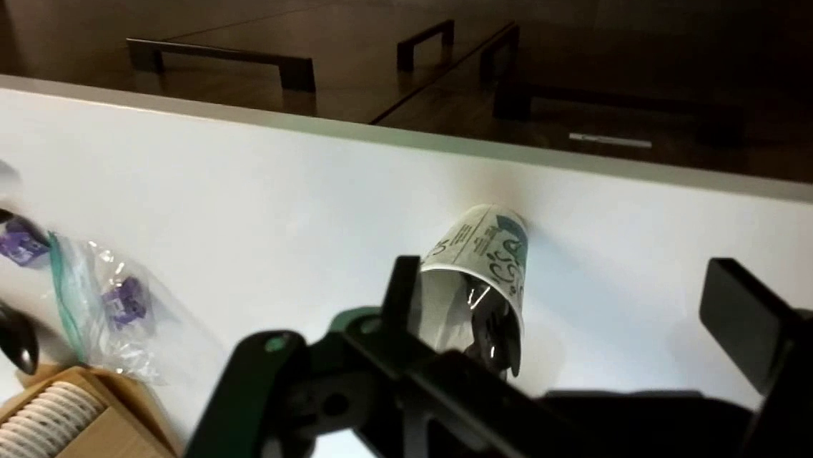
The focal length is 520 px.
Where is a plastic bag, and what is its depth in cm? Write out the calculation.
Pixel: (134, 335)
Opposite edges: (51, 247), (177, 382)
Span in the image = sqrt((177 - 51)^2 + (382 - 247)^2) = 185 px
True span ≈ 21.3 cm
Distance = focal length * true span / span in the image = 520 * 21.3 / 185 = 59.9 cm
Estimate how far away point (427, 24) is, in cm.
101.0
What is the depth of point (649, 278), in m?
0.412
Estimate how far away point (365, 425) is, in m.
0.115
